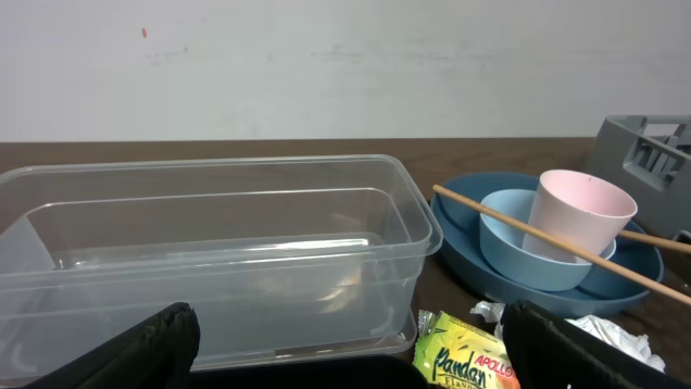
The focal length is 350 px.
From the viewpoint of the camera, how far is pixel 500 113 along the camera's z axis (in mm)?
628

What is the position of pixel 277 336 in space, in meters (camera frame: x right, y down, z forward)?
(-0.047, 0.098, 0.243)

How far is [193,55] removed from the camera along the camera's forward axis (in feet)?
1.733

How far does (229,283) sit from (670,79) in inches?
32.47

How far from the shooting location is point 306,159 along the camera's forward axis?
312 mm

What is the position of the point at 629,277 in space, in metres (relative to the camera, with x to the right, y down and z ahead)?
(0.216, 0.063, 0.264)

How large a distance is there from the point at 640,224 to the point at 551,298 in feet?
0.804

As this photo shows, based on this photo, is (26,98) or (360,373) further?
(26,98)

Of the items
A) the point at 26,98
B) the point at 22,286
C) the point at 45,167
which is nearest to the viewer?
the point at 22,286

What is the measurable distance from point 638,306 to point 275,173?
0.347m

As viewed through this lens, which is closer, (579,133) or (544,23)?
(544,23)

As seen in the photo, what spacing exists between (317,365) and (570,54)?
636 millimetres

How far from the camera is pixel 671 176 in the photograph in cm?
37.7

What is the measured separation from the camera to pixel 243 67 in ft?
1.786

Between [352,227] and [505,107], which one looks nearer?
[352,227]

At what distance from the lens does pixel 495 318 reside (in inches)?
11.15

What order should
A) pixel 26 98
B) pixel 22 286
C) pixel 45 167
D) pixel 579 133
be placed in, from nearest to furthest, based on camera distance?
pixel 22 286
pixel 45 167
pixel 26 98
pixel 579 133

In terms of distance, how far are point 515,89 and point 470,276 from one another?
1.441 ft

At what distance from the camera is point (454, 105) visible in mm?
613

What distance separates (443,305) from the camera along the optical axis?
304 mm

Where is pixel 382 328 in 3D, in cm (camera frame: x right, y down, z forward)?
(2.7, 9.6, 25.2)

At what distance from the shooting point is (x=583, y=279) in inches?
12.51

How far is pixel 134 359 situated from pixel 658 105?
0.885 metres
